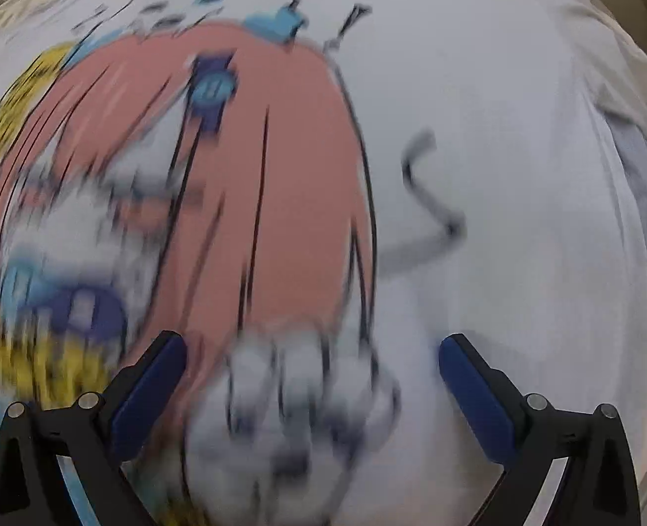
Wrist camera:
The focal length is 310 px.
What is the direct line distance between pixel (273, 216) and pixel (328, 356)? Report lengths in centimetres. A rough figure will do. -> About 5 centimetres
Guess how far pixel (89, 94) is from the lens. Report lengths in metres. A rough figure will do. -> About 0.11 metres
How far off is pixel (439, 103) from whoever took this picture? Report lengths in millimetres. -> About 111 millimetres
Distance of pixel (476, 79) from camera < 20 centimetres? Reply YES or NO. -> YES
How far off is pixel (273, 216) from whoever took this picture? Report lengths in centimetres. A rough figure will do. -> About 10 centimetres
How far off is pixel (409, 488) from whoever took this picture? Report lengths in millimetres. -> About 77 millimetres
